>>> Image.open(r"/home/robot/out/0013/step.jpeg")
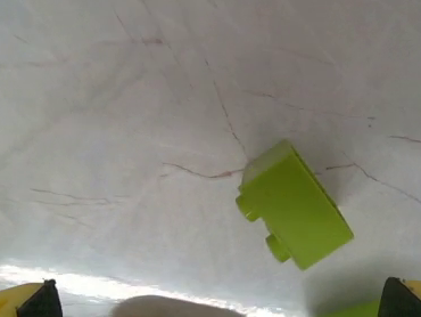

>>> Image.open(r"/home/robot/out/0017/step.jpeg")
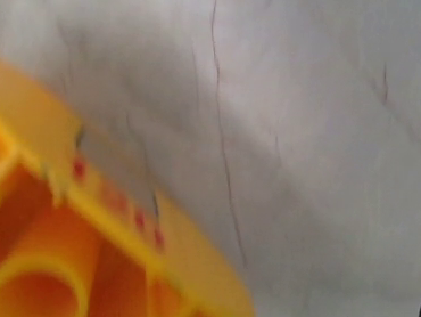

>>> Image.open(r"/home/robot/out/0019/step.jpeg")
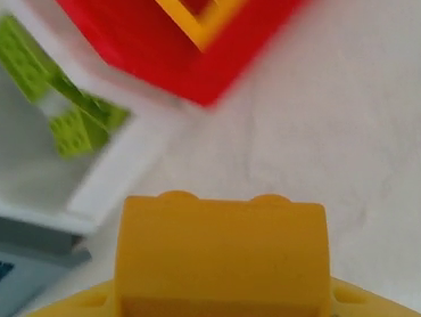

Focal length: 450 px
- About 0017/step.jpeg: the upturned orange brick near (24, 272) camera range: 0.059 metres
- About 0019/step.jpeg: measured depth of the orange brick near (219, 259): 0.064 metres
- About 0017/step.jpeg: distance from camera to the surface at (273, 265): 0.108 metres
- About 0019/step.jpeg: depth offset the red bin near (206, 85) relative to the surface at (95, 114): -0.062 metres
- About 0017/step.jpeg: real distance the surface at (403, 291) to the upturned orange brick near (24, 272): 0.095 metres
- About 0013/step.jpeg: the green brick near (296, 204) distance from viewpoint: 0.131 metres
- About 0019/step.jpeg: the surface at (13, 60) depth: 0.334 metres
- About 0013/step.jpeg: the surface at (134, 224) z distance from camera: 0.171 metres
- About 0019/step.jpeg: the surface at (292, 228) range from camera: 0.066 metres
